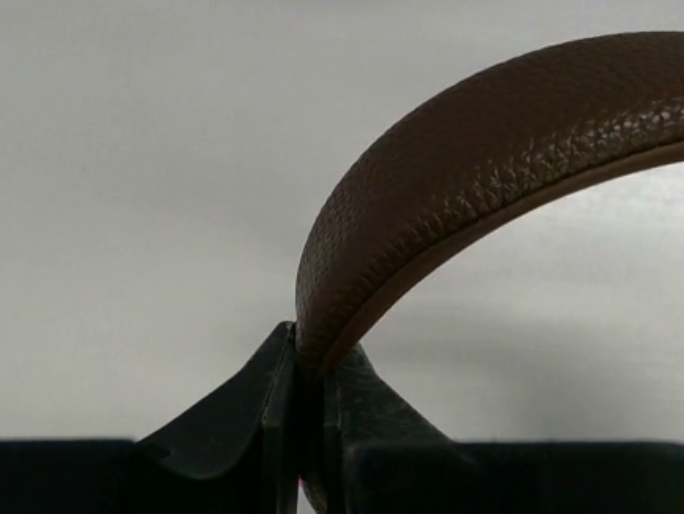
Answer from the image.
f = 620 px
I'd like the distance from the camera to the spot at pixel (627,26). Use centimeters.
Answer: 34.2 centimeters
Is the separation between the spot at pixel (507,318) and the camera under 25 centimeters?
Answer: no
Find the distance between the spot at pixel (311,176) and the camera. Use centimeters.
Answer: 35.4 centimeters
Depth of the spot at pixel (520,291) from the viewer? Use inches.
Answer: 13.3 inches
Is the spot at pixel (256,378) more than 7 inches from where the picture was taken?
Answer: no
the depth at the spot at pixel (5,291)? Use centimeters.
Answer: 36.7 centimeters
